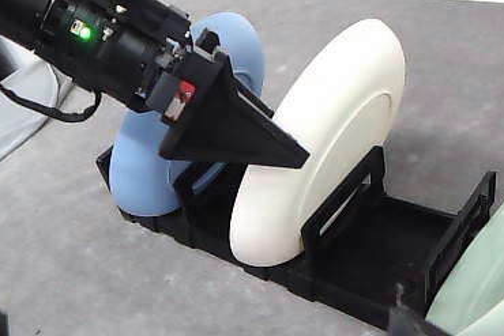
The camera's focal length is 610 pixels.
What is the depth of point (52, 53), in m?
0.34
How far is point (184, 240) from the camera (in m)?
0.57
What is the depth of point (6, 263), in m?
0.63
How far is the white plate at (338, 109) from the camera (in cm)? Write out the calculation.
Physical size ≈ 17.9 cm
Opposite edges: (233, 252), (395, 38)
Size in pixels = √((395 − 233)² + (252 − 38)²) = 268 px
Depth = focal length × physical size / size in pixels = 610 × 17.9 / 268 = 40.7 cm
